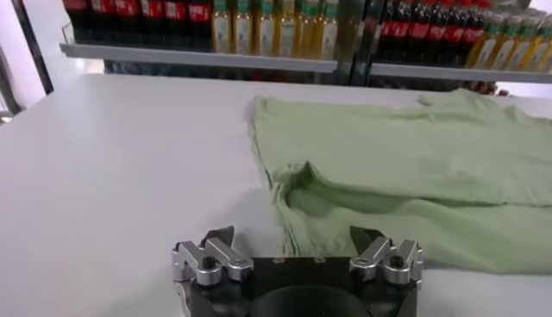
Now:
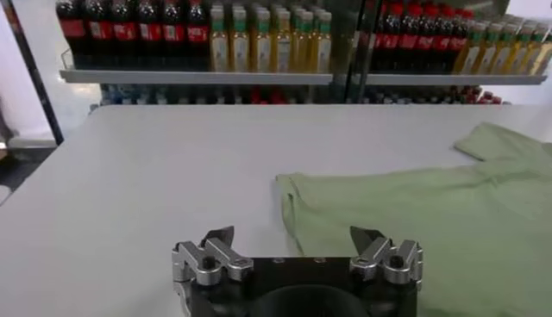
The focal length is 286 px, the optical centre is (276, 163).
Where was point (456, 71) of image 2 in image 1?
[469, 65]
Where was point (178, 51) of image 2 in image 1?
[179, 29]
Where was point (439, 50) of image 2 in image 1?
[452, 41]
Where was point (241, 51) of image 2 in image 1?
[244, 32]
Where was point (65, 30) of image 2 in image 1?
[65, 2]
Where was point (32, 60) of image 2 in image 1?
[31, 32]
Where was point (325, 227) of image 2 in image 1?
[291, 202]
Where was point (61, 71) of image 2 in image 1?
[61, 45]
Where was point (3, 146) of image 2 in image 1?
[9, 120]
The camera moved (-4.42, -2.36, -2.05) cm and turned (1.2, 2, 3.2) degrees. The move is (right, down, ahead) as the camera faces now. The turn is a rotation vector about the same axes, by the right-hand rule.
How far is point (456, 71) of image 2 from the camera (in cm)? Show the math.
Same point in image 1: (469, 65)
Lens distortion: small
Corrected for the turn = (469, 65) rotated by (-1.2, -2, -3.2) degrees = (448, 64)
Shift in x = 448 - 456 = -8 px, too small to triangulate
Depth ≈ 116.0 cm
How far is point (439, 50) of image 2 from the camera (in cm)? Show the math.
Same point in image 1: (452, 41)
Lens distortion: small
Corrected for the turn = (452, 41) rotated by (-1.2, -2, -3.2) degrees = (430, 41)
Shift in x = 430 - 439 = -9 px, too small to triangulate
Depth ≈ 108.6 cm
